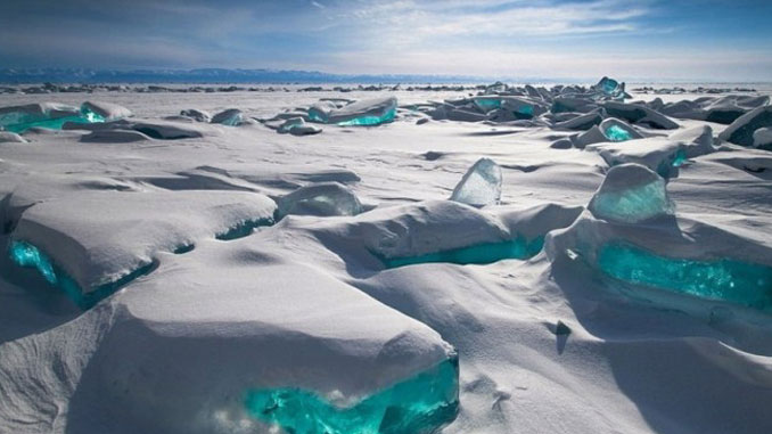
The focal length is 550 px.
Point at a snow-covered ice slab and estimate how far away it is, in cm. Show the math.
Pixel: (278, 359)
Edge pixels: (117, 321), (456, 400)
Span in the image = √((456 - 117)² + (400 - 321)²) = 348 px
Actual span ≈ 96.2 cm
Depth = focal length × actual span / span in the image = 550 × 96.2 / 348 = 152.0 cm
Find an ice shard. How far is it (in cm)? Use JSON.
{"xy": [711, 278], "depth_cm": 227.1}
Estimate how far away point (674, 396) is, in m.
1.730
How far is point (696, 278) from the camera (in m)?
2.278
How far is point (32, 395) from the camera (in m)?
1.583
